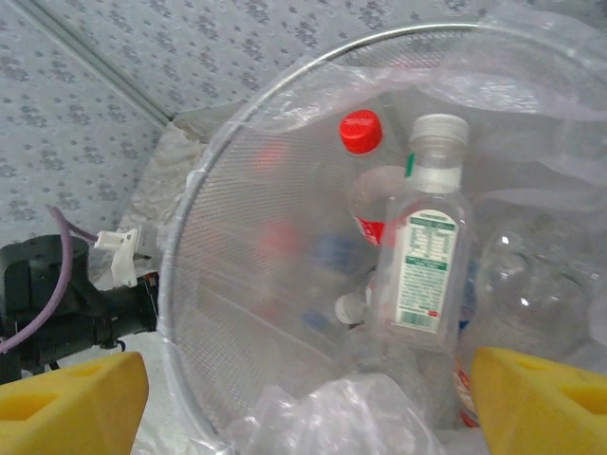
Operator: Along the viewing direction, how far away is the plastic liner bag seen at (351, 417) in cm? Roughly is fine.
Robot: 14 centimeters
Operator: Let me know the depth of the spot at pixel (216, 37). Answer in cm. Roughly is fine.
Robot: 67 centimeters
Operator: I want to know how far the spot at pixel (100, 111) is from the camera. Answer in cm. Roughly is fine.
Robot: 83 centimeters
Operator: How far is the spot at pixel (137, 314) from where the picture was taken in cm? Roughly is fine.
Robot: 41 centimeters
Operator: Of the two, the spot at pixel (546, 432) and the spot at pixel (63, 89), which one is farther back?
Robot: the spot at pixel (63, 89)
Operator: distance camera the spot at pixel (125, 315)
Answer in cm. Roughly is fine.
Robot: 39 centimeters
